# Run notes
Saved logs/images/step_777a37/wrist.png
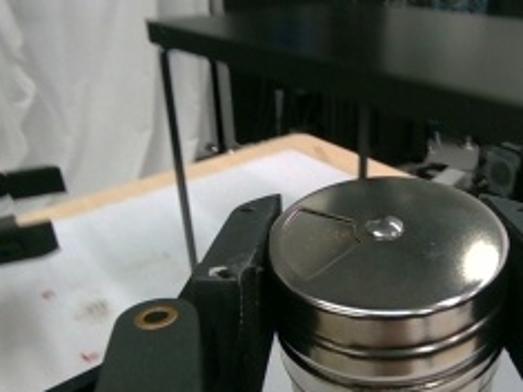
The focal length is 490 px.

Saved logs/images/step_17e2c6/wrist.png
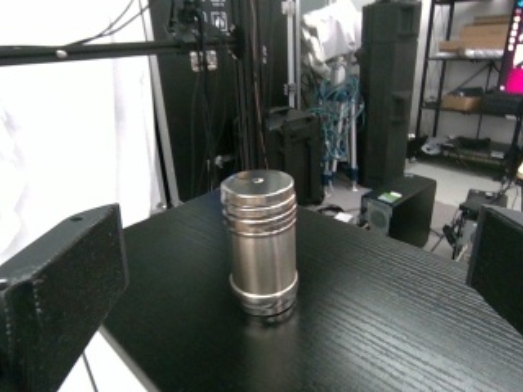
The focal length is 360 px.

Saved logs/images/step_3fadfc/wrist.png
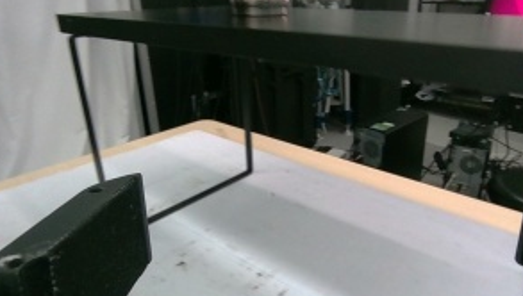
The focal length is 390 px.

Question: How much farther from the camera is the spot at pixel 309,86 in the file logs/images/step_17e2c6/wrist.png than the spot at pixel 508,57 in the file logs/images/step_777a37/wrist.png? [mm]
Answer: 2382

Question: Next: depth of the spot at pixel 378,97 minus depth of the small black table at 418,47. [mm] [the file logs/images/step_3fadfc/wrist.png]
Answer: 2259

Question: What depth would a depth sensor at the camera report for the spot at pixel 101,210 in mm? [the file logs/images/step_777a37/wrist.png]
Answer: 578

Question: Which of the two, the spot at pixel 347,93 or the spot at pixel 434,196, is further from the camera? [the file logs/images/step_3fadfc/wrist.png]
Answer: spot at pixel 347,93

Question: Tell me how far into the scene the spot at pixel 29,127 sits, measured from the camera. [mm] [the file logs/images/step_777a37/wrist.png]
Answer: 1709

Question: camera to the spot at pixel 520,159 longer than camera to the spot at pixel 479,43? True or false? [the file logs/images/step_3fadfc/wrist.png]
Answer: true

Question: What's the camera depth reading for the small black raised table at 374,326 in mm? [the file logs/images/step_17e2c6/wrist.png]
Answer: 201

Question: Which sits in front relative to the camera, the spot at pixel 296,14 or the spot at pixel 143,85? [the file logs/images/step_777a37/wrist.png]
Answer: spot at pixel 296,14

